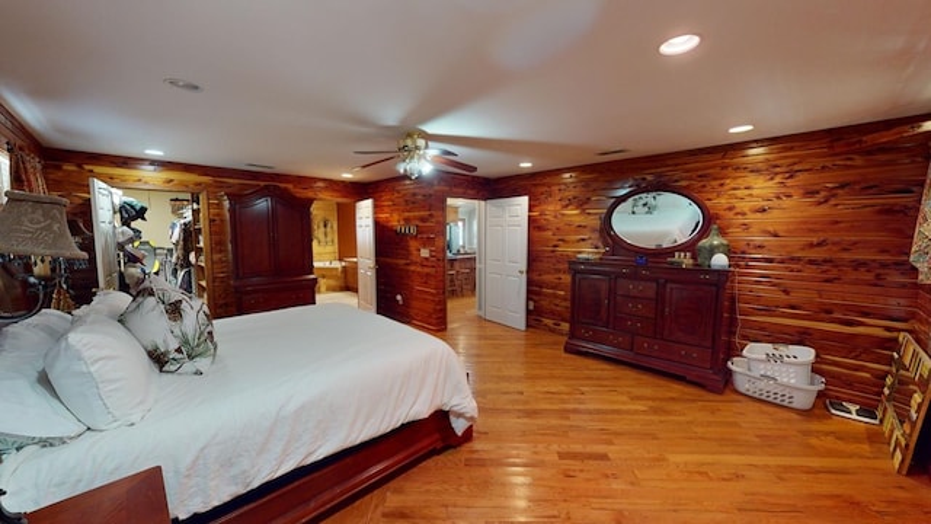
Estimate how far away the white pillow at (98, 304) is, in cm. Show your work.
Edges: (72, 311), (125, 310)
Real size ≈ 29.0 cm
Size in pixels = √((125 − 72)² + (311 − 310)²) = 53 px
Focal length ≈ 360 px
Distance = focal length × real size ÷ size in pixels = 360 × 29.0 ÷ 53 = 197.0 cm
